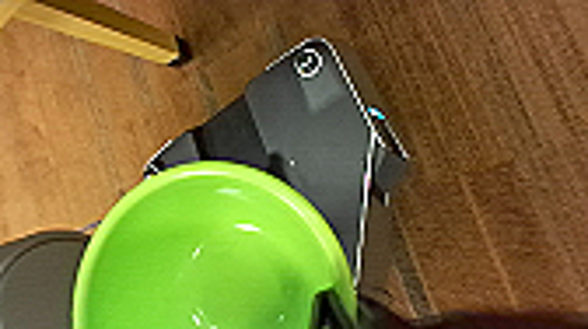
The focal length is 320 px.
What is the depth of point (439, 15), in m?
0.779
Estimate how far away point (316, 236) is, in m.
0.159
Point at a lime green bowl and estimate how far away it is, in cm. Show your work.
Pixel: (211, 253)
Edges: (89, 245), (337, 245)
Size in the image = 337 − 89 = 248 px
Actual size ≈ 13.1 cm
Depth = focal length × actual size / size in the image = 320 × 13.1 / 248 = 16.9 cm
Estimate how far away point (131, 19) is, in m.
0.911
